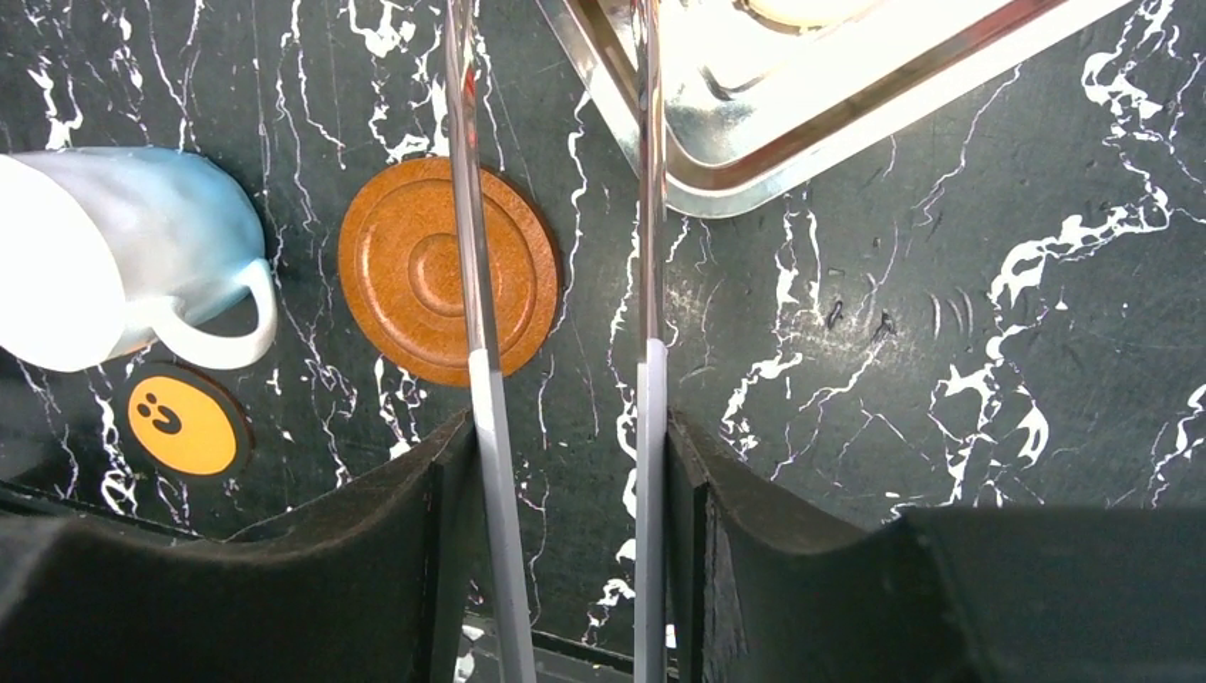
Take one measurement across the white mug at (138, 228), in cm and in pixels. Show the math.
Real size ~ 8.7 cm
Edge pixels: (138, 148), (138, 347)
Size in the image = 347 - 148 = 199 px
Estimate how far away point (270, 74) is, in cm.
28.3
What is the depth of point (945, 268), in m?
0.252
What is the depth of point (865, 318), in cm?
26.6
